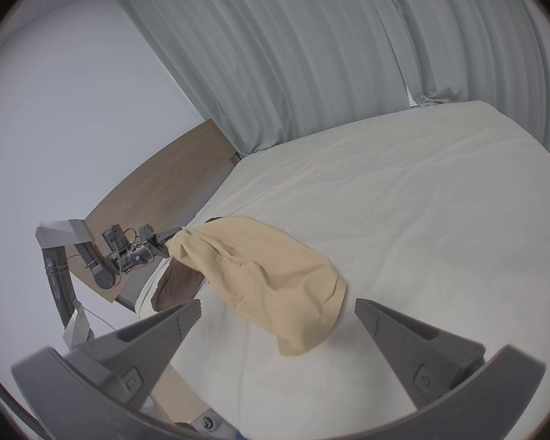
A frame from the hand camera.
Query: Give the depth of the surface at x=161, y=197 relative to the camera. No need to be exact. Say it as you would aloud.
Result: Nine hundred forty-six millimetres
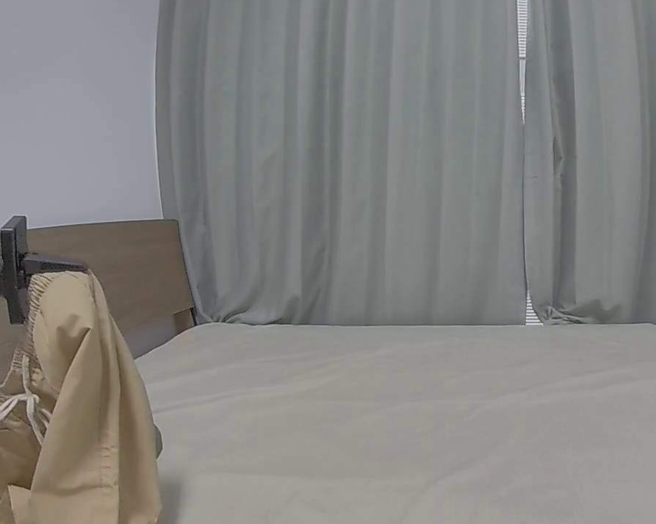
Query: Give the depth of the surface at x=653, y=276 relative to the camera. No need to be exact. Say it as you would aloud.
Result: One thousand one hundred nine millimetres
